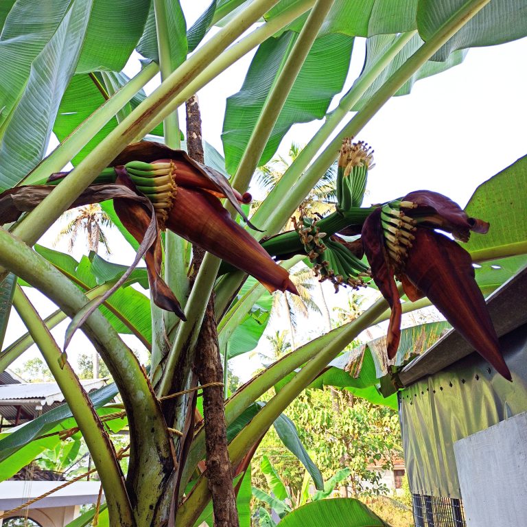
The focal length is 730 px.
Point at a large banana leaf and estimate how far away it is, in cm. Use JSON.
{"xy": [298, 100], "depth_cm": 222.6}
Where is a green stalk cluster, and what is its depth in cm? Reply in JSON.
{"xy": [330, 256], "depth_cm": 141.4}
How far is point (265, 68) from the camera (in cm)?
224.8
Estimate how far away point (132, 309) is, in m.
2.314
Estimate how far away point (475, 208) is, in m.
1.573
